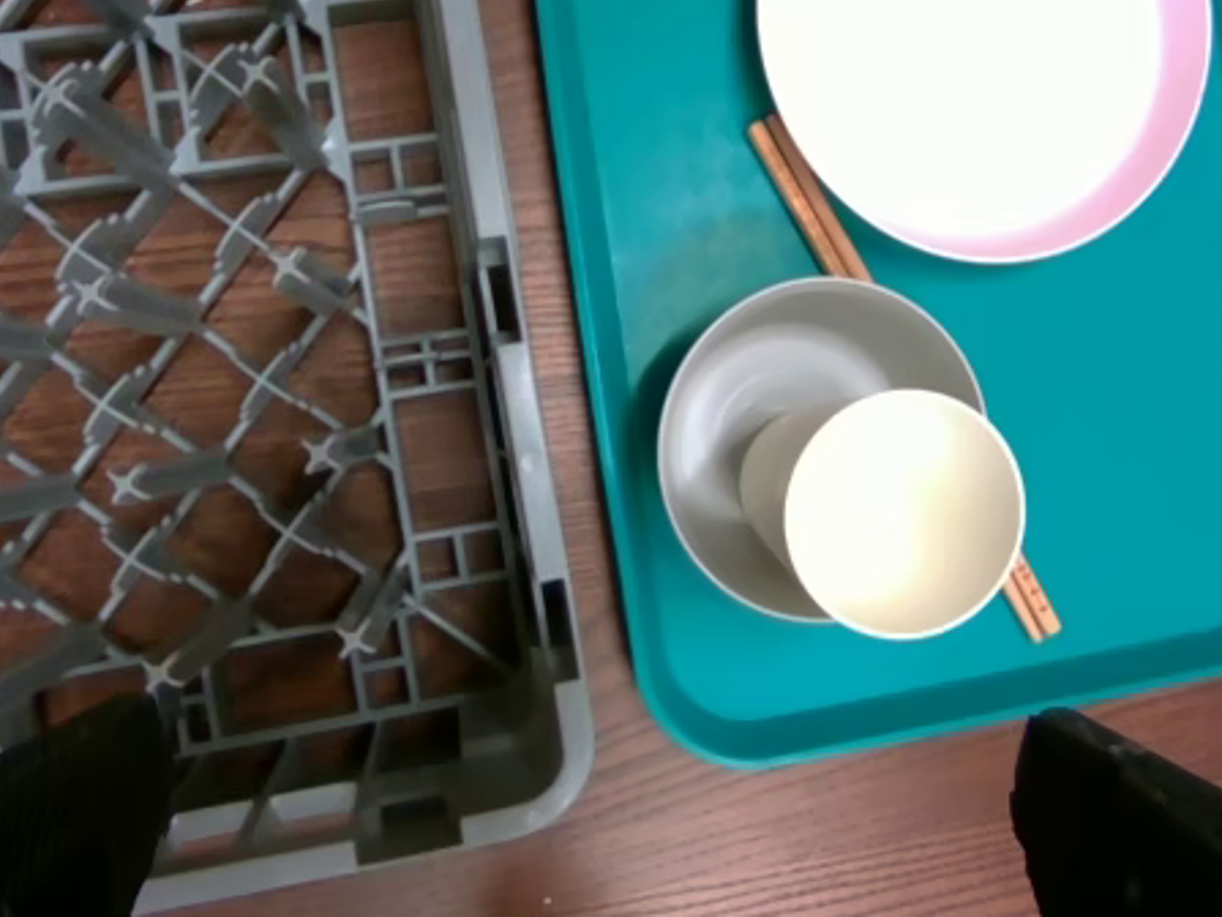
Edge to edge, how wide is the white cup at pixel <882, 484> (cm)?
around 8.0 cm

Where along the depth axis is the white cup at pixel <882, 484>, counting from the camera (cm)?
around 26.8 cm

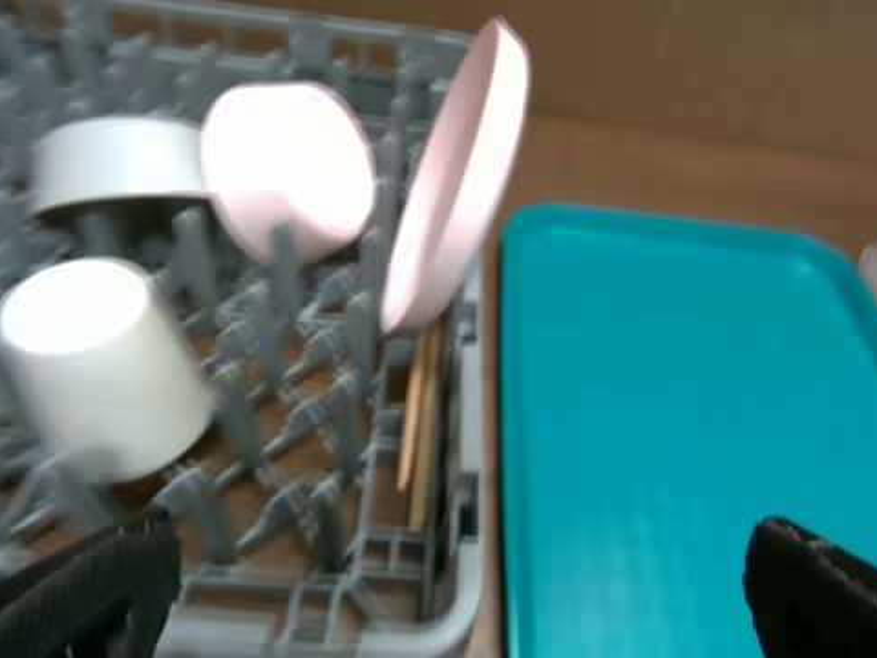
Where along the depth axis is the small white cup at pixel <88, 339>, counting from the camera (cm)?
around 23.9 cm

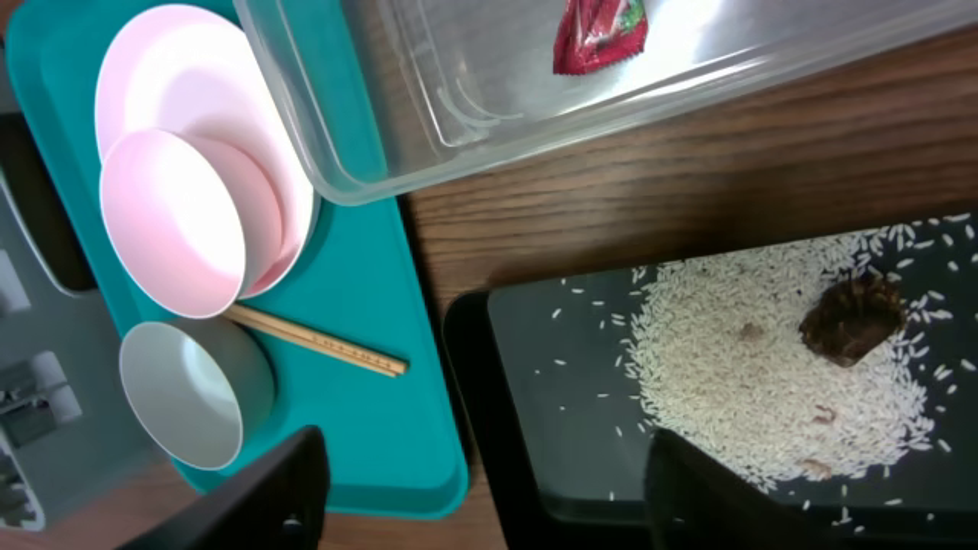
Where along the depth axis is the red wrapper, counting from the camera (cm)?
around 22.0 cm

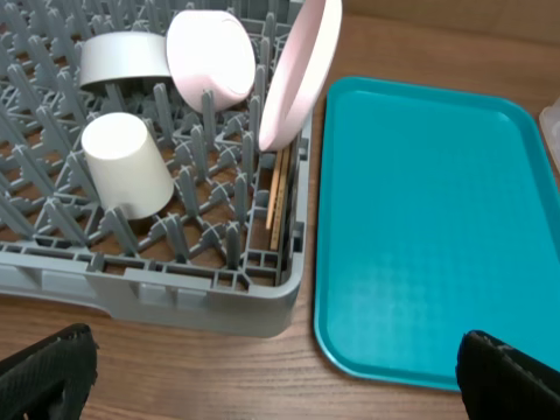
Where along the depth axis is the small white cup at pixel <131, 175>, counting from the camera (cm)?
around 34.1 cm

